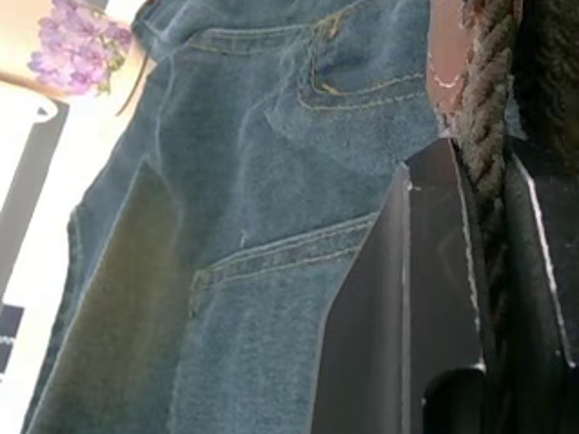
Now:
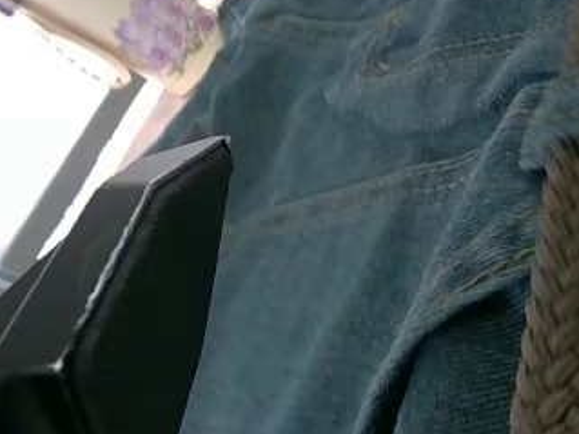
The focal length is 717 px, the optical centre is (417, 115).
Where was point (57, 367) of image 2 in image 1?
on the gripper
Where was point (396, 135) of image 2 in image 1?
[365, 166]
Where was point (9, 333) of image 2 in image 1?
on the gripper
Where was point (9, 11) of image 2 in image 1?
out of view
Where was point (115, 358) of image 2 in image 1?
on the gripper
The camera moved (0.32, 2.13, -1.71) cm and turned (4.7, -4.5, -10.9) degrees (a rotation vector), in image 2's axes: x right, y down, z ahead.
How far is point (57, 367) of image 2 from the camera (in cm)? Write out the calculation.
Match in image 1: it moves with the camera, so can't triangulate
Estimated depth: about 5.5 cm
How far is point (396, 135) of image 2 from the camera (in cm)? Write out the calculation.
Match in image 1: (365, 166)
Lens distortion: small
Without the rotation = (365, 166) rotated by (-4.7, 4.5, 10.9) degrees = (407, 220)
Disparity in y = 220 - 135 = 85 px
Pixels from centre = 220 - 115 = 105 px
Depth = (focal length * move down - pixels from centre * move ahead) / disparity = (717 * 2.13 - 105 * (-1.71)) / 85 = (1527.21 - (-179.55)) / 85 = 1706.76 / 85 = 20.1 cm
